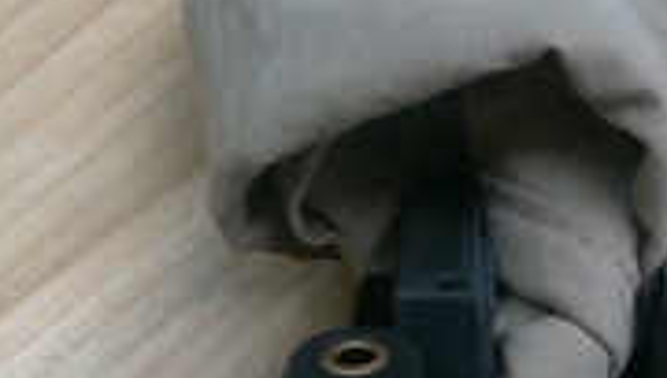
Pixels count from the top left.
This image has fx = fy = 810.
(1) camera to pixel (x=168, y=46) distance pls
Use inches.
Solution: I'd say 5.6 in.
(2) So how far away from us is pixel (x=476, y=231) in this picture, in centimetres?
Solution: Looks like 8.9 cm.
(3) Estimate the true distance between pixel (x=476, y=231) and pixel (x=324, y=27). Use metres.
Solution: Approximately 0.028 m.
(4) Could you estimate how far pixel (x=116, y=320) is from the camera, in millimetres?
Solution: I'd say 117 mm.
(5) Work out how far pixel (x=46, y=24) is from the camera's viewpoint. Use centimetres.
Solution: It's 14.5 cm away.
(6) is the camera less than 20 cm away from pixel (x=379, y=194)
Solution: yes
